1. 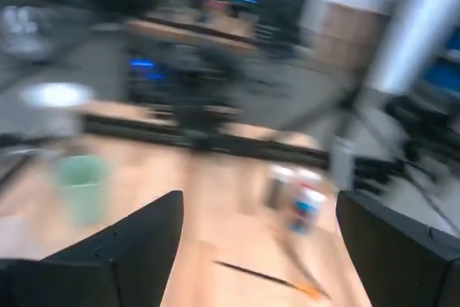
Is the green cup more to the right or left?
left
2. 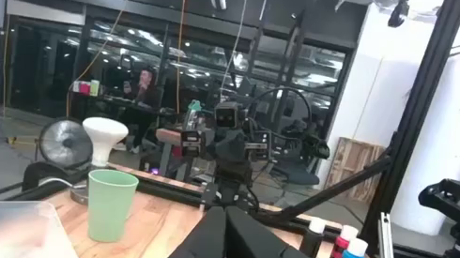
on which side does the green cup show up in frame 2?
left
